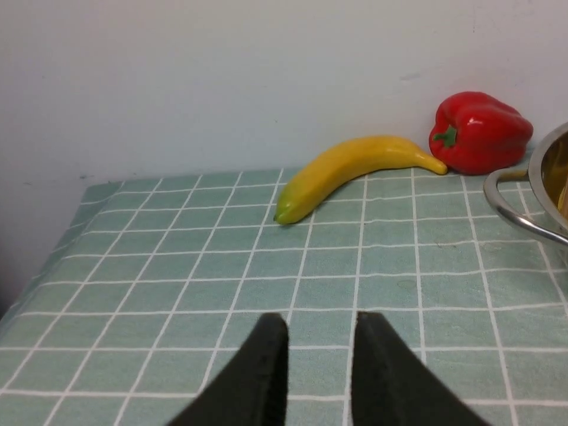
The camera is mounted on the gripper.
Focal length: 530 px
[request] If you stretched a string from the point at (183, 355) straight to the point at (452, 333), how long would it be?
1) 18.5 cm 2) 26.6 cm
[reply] 1
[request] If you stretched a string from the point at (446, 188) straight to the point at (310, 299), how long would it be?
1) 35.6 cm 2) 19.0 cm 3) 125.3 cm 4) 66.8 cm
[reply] 2
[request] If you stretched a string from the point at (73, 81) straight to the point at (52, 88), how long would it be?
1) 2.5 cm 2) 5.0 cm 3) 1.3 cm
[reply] 1
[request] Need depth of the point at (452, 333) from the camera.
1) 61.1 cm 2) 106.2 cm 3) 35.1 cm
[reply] 3
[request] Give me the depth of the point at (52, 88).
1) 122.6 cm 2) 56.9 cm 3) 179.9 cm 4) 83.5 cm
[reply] 2
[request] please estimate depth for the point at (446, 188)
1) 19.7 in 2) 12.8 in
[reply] 1
